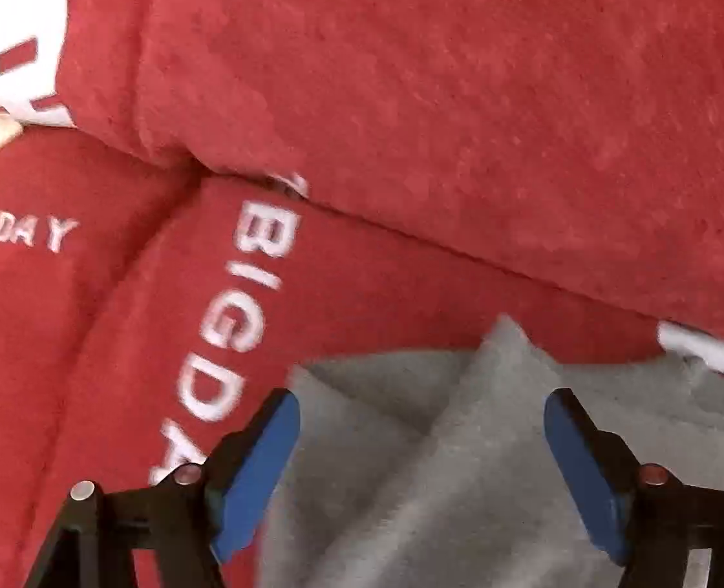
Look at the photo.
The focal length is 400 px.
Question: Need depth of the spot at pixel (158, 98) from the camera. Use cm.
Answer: 15.7 cm.

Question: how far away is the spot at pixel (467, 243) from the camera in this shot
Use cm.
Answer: 16.8 cm.

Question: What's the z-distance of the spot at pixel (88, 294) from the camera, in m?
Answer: 0.218 m.

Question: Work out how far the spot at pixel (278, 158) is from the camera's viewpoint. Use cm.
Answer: 17.5 cm.

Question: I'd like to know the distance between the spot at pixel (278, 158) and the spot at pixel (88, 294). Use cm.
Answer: 16.1 cm.

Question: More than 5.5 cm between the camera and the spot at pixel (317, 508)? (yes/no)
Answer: Yes.

